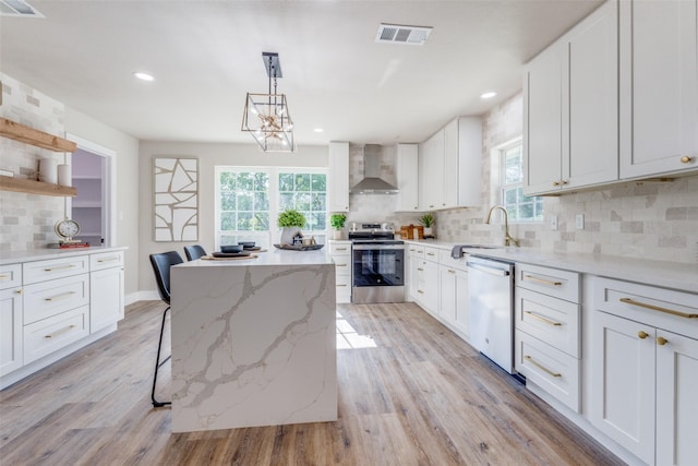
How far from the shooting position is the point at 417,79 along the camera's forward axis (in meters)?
2.80

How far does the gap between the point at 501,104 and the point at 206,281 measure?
11.2 feet

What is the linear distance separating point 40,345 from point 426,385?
2.96m

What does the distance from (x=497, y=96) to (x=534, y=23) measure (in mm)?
1174

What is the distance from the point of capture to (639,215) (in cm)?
191

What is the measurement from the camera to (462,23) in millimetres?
2031

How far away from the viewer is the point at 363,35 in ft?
7.06

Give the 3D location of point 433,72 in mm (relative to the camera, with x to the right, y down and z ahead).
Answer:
(742, -1407, 2676)

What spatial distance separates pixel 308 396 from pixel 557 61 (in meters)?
2.79

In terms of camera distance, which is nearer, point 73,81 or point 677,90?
point 677,90

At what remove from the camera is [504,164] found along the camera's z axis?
136 inches

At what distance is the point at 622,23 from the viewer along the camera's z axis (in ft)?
5.56

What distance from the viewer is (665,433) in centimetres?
122

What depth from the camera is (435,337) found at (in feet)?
10.2

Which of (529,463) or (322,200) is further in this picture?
(322,200)

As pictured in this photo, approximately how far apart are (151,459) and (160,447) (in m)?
0.08

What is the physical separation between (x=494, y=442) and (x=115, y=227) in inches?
193

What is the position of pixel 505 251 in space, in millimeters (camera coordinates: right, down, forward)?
(1326, 157, 2584)

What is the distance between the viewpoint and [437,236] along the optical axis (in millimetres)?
5055

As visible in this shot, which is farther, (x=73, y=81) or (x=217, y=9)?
(x=73, y=81)

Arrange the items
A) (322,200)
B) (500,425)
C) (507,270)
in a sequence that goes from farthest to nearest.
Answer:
(322,200)
(507,270)
(500,425)

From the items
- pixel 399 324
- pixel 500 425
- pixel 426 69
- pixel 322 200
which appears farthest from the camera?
pixel 322 200

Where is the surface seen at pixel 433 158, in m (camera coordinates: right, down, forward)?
(1.24, -1.09, 4.48)
